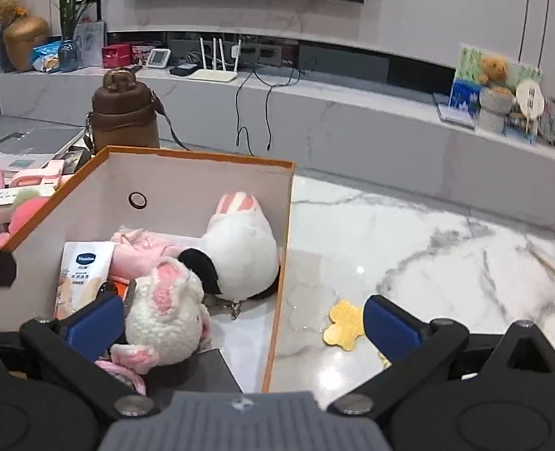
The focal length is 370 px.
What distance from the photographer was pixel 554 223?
1.273 m

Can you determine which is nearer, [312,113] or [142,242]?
[142,242]

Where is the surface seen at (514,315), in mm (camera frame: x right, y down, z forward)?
(284, 109, 371)

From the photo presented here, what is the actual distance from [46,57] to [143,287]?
2.102 meters

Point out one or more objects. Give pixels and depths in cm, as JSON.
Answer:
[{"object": "yellow flower-shaped coaster", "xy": [346, 325], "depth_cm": 35.5}]

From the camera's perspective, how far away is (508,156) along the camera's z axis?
48.15 inches

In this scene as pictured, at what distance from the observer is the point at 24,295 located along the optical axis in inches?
10.13

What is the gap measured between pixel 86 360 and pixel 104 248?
27.4 centimetres

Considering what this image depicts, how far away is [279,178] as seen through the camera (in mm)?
388

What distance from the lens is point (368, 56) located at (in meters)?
1.478

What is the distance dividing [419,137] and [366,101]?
25.6 cm

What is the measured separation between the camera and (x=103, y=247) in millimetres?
316

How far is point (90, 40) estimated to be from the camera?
1.715 m

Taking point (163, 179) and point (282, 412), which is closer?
point (282, 412)

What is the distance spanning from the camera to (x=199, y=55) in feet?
5.278

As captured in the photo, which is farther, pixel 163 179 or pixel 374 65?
pixel 374 65

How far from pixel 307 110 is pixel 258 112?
0.671 feet

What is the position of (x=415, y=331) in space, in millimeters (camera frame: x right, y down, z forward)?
(40, 31, 101)
